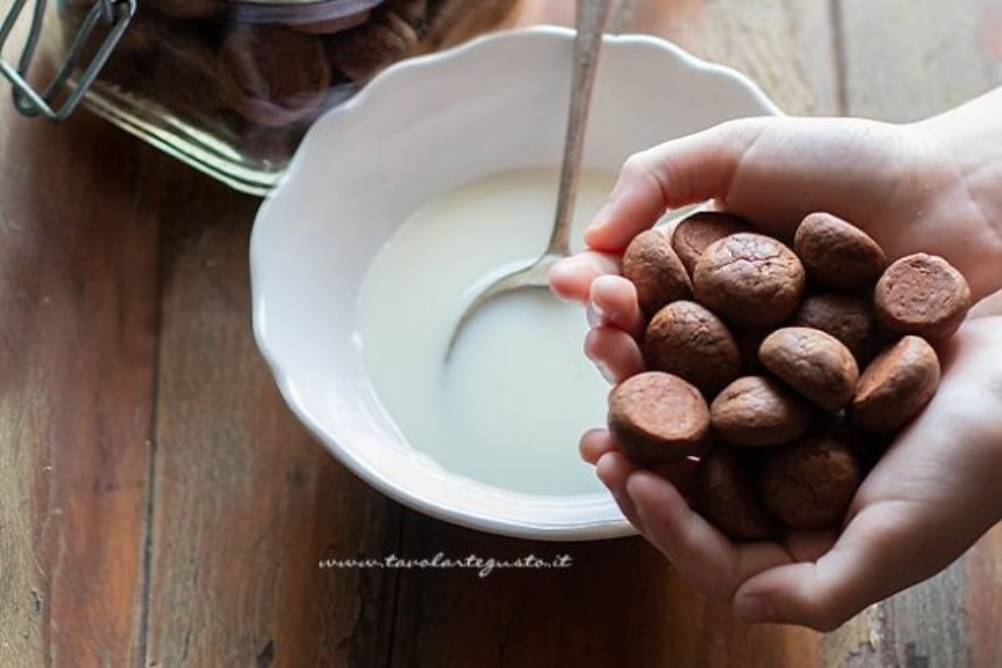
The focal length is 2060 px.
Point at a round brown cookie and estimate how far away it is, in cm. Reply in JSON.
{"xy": [750, 281], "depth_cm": 56.1}
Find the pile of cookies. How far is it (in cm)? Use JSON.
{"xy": [781, 362], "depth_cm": 54.7}
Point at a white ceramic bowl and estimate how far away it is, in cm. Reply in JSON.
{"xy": [413, 170], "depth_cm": 69.9}
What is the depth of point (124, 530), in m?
0.65
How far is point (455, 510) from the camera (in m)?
0.60
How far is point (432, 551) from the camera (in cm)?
64.0
